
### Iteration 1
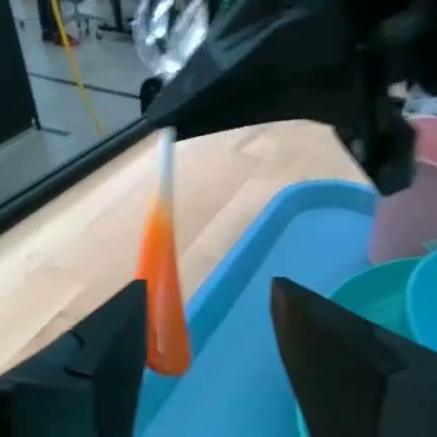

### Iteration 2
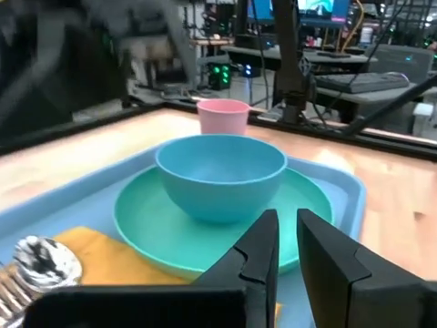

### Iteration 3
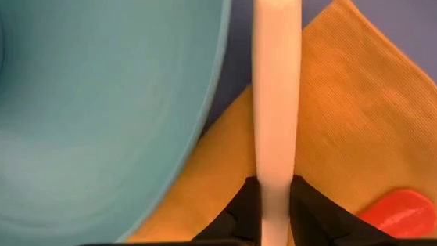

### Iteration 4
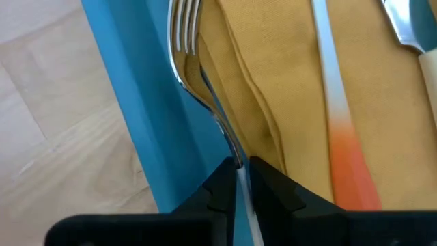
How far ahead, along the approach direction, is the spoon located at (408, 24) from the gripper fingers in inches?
0.6 inches
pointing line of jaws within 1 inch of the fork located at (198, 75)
no
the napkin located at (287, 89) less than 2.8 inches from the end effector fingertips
yes
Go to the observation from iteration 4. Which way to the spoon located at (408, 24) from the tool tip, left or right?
right
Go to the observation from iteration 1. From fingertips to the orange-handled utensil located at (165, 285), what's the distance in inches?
0.8 inches
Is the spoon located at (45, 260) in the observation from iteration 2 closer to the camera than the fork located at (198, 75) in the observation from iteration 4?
no
